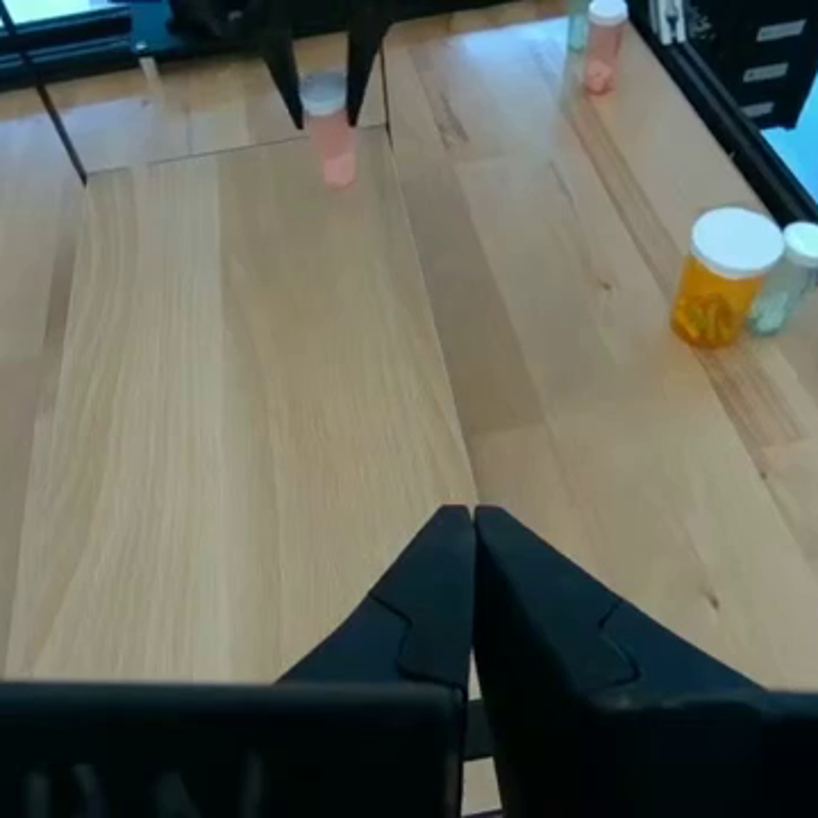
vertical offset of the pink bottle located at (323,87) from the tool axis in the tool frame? Up 0.086 meters.
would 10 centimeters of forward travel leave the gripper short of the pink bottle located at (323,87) Yes.
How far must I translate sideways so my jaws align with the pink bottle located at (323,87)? Left 0.053 meters.
